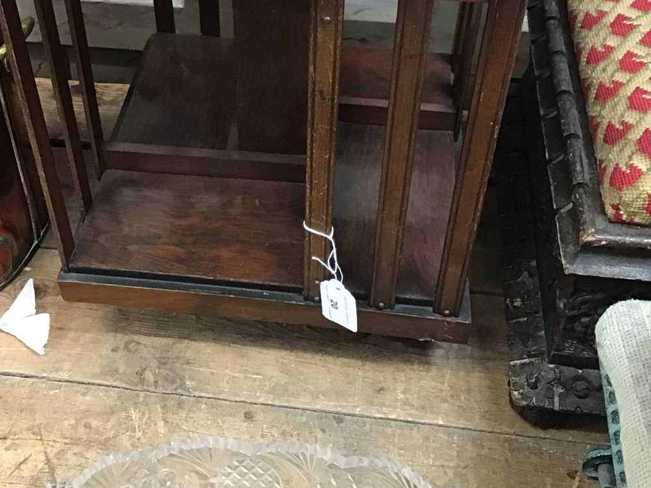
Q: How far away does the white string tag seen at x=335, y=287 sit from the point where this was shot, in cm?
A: 95.8 cm
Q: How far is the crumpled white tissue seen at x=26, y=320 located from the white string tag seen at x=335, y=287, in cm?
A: 32.2 cm
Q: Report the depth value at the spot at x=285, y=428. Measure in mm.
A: 1016 mm
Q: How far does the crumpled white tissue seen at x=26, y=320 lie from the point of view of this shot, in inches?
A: 43.6 in
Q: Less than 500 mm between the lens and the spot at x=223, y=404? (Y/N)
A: N
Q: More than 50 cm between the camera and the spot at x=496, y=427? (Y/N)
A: Y
